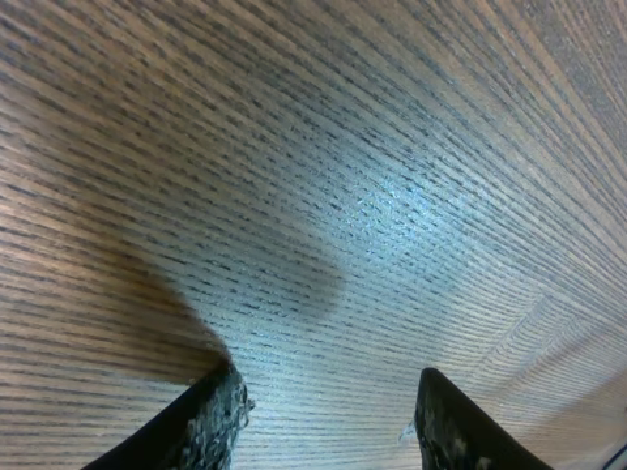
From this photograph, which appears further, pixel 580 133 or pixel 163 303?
pixel 580 133

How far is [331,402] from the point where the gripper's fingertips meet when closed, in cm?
3.2

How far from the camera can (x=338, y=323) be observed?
0.105 meters

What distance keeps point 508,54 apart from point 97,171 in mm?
77

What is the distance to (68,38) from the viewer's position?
0.053 m

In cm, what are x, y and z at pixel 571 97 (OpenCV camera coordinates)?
(6.1, -3.2, 9.6)

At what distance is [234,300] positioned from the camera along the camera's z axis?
0.087 m

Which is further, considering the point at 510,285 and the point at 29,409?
the point at 510,285

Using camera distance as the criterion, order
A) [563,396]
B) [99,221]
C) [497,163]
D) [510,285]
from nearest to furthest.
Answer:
[99,221] → [497,163] → [510,285] → [563,396]

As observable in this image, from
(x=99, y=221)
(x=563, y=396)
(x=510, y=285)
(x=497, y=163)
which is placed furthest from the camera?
(x=563, y=396)

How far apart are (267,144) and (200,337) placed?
0.043 metres

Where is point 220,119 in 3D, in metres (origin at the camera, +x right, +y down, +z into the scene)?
(-0.014, -0.018, 0.066)

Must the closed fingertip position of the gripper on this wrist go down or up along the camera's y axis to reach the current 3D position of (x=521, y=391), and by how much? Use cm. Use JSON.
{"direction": "down", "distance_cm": 3.7}

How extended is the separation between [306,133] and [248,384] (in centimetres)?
6.3

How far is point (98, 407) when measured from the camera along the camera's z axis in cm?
8.7

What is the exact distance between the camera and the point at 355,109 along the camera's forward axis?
7.5 cm

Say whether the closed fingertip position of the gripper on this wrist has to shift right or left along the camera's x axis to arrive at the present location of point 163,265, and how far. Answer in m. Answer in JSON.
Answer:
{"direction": "left", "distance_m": 0.030}

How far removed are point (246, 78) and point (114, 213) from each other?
2.9 cm

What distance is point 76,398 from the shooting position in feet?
0.273

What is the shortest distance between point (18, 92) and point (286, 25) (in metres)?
0.036

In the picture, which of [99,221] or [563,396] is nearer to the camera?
[99,221]

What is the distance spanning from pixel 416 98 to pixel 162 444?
7.1 centimetres

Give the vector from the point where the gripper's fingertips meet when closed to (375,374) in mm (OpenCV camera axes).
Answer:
(15, 7, 30)

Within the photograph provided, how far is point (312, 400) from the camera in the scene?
0.118m

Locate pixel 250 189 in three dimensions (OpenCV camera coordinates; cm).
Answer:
(-1.1, -0.8, 7.5)

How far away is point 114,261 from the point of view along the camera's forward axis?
2.80 inches

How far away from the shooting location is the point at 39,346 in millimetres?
74
